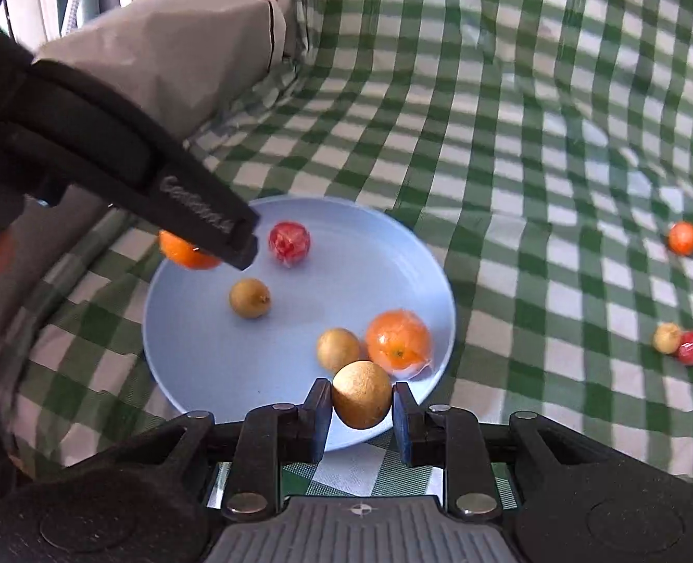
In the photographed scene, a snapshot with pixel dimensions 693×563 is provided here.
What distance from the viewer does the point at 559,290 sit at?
289 millimetres

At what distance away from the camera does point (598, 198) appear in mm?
375

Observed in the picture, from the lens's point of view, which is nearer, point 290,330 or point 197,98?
point 290,330

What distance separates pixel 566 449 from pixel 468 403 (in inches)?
6.25

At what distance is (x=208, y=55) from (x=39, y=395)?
1.167ft

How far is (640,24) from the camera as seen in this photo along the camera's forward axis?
342 millimetres

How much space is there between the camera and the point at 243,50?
15.41 inches

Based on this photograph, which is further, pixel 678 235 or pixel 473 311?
pixel 678 235

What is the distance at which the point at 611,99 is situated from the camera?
0.42 m

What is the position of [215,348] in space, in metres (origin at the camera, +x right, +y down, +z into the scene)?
(-0.084, 0.042, 0.236)

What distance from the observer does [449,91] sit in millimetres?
469

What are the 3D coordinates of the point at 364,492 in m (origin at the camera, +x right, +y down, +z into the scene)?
(0.009, 0.114, 0.189)

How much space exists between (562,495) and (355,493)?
16.1 cm

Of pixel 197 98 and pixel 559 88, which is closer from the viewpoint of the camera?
pixel 197 98

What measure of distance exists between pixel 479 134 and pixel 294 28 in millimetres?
292

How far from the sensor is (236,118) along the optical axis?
1.393ft

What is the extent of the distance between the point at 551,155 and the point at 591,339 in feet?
0.87

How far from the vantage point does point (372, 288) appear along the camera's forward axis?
0.27 meters

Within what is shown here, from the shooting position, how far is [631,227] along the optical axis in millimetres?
347

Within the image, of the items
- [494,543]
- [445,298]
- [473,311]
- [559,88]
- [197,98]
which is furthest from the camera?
[559,88]

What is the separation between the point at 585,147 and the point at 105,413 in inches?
22.12

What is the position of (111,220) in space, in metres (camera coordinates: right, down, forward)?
(-0.201, -0.054, 0.286)

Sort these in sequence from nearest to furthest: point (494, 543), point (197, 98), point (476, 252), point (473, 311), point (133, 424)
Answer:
point (494, 543) < point (133, 424) < point (473, 311) < point (476, 252) < point (197, 98)
